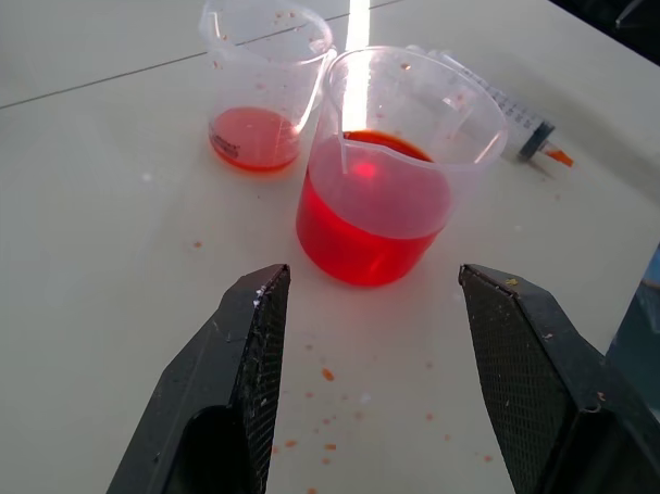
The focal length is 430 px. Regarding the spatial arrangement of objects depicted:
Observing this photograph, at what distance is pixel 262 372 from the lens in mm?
73

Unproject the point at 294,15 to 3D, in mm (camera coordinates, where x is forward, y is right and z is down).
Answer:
(274, -23, -149)

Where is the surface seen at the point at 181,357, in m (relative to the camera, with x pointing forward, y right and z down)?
(0.067, -0.023, 0.017)

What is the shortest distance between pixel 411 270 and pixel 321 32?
16.3 cm

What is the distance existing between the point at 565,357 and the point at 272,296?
1.97 inches

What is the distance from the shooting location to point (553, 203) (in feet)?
1.165

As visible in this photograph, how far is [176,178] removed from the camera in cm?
27.5

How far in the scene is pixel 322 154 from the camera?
218 millimetres

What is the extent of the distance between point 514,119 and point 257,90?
23.3 centimetres

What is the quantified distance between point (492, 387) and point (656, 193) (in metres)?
0.439

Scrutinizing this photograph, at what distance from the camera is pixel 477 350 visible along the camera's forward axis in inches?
3.80

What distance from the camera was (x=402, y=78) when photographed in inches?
9.65

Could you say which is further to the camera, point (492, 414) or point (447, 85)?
point (447, 85)

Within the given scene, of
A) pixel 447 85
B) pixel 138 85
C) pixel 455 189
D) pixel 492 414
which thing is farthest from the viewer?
pixel 138 85

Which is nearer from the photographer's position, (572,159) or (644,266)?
(644,266)

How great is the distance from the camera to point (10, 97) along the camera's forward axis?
0.284 metres

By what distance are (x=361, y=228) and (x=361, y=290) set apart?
5.2cm

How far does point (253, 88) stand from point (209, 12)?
51mm

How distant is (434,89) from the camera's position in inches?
9.64

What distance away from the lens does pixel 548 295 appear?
0.248 ft

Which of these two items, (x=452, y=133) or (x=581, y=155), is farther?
(x=581, y=155)

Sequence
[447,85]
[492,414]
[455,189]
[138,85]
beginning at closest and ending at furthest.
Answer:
[492,414] → [455,189] → [447,85] → [138,85]

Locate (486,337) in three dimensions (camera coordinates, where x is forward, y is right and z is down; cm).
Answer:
(8.9, 3.3, 1.9)
